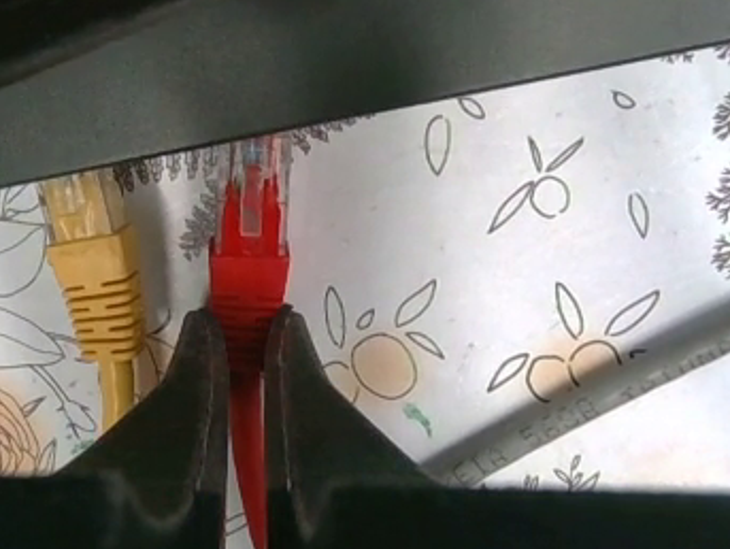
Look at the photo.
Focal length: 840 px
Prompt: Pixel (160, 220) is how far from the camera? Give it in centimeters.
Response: 14.8

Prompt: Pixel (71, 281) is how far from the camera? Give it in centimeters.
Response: 13.4

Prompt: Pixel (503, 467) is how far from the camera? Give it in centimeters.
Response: 15.5

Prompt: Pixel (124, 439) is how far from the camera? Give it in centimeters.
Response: 8.7

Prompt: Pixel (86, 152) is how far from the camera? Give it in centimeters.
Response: 12.0

